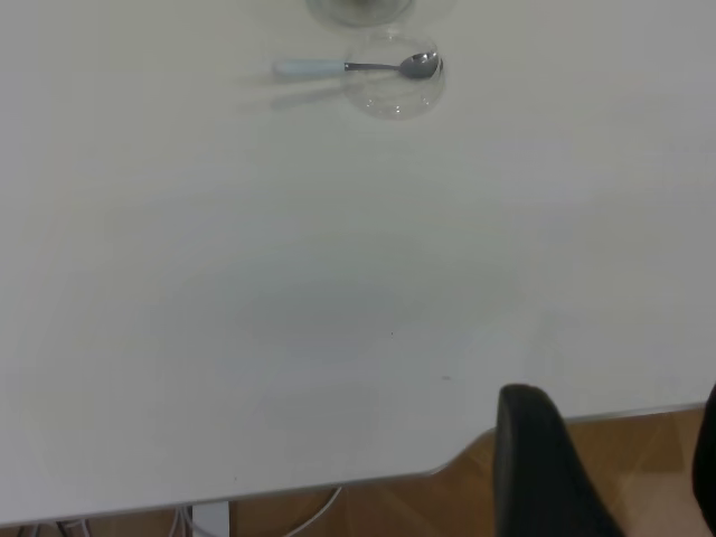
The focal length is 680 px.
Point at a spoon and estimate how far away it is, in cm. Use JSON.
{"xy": [421, 66], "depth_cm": 58.5}
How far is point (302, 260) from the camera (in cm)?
51.3
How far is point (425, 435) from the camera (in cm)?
46.2
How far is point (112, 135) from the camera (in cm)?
55.3
